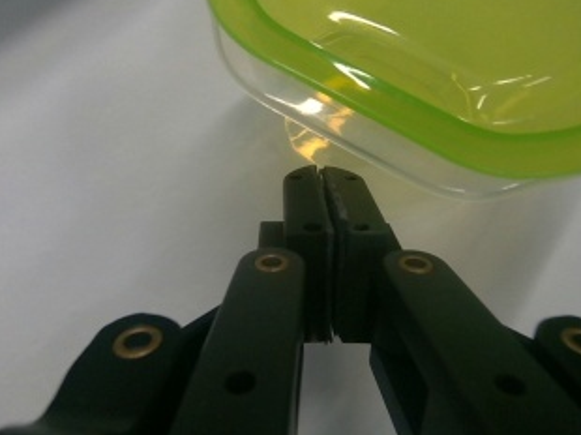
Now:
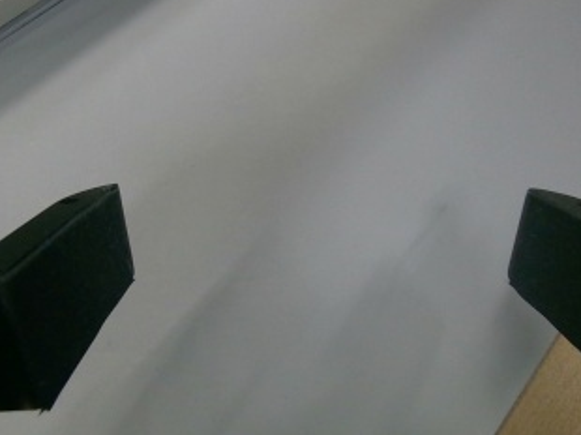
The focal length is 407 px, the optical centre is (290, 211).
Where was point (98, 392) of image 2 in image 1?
out of view
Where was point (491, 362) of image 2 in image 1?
out of view
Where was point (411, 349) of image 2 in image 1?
out of view
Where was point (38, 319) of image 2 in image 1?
on the gripper
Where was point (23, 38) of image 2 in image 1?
out of view
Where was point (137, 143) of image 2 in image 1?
out of view
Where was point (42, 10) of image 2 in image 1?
out of view
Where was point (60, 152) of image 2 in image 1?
out of view
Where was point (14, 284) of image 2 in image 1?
on the gripper
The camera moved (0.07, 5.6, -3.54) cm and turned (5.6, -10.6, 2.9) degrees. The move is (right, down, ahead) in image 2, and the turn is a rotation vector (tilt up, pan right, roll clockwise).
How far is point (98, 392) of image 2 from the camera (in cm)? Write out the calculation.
In image 1: out of view, so can't triangulate
Depth ≈ 11.2 cm
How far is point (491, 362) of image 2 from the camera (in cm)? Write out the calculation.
In image 1: out of view, so can't triangulate
Depth ≈ 10.7 cm
